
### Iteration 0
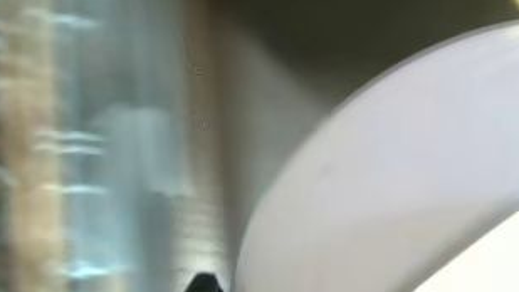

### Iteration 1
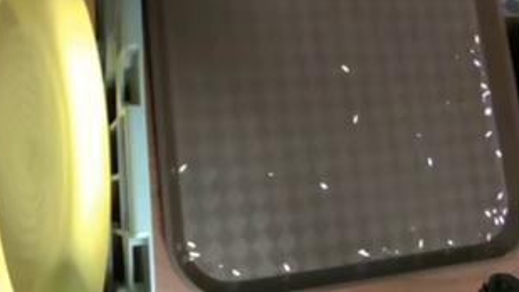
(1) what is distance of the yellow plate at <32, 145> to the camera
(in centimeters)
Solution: 26.0 cm.
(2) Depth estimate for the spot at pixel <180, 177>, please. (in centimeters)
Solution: 37.1 cm.
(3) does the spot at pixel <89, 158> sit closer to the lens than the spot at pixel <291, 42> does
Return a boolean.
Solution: True
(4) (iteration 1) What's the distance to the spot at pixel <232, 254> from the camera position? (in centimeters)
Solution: 37.8 cm.
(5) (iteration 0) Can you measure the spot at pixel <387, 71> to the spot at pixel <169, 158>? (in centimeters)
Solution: 9.4 cm.
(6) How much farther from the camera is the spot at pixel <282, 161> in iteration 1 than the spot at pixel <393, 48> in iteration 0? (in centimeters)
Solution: 17.9 cm.
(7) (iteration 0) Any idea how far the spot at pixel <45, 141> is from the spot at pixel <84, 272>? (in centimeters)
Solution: 5.5 cm.
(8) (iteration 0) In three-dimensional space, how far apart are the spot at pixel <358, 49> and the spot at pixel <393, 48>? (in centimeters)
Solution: 1.4 cm.
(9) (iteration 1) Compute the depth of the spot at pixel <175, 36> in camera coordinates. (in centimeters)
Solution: 38.0 cm.
